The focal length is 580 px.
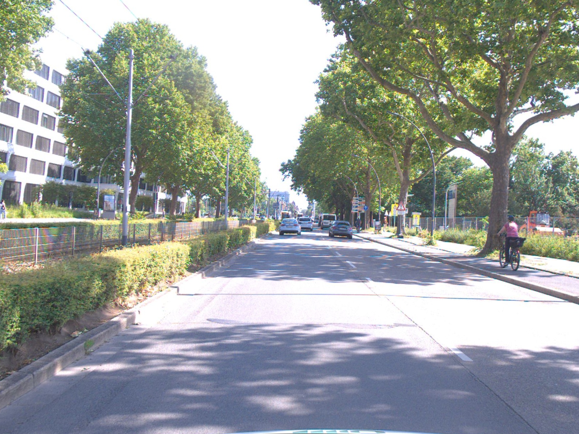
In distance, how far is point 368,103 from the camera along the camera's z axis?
41.5m

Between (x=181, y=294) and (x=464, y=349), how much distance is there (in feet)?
20.7

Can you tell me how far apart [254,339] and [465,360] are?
2.63 metres

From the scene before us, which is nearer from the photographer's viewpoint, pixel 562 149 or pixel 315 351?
pixel 315 351

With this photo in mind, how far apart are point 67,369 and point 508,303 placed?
30.1 ft

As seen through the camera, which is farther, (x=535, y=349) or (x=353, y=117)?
(x=353, y=117)

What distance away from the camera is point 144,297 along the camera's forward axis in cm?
1024

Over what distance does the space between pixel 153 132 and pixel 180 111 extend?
4.64m

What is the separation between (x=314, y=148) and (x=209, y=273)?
188 ft

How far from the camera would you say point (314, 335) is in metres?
7.87

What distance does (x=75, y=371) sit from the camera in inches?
237

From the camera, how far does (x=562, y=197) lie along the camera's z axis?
7365 centimetres

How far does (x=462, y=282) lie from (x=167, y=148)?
2305 inches

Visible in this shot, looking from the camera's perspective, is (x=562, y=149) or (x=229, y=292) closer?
(x=229, y=292)

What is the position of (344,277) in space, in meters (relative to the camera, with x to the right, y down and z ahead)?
(1.47, 1.55, 15.56)

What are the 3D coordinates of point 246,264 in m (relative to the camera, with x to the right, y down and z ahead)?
(-1.43, 1.52, 19.46)

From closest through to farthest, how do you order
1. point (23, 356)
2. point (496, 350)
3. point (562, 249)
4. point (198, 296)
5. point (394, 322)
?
point (23, 356) < point (496, 350) < point (394, 322) < point (198, 296) < point (562, 249)

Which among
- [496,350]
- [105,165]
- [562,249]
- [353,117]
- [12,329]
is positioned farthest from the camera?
[105,165]

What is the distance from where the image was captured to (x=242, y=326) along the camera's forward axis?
8.50m

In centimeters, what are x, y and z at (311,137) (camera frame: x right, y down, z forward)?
(275, -958, 7336)

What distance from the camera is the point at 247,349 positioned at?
22.8ft

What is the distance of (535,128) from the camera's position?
80.7 ft

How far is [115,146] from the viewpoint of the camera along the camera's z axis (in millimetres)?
71437
